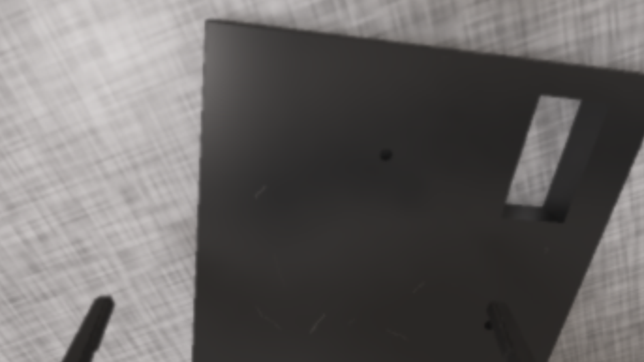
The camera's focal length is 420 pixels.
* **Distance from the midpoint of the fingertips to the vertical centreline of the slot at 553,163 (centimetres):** 9.3 cm
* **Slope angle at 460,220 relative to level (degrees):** 0 deg
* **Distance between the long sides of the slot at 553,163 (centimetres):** 2.4 cm
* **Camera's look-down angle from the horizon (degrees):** 66 deg
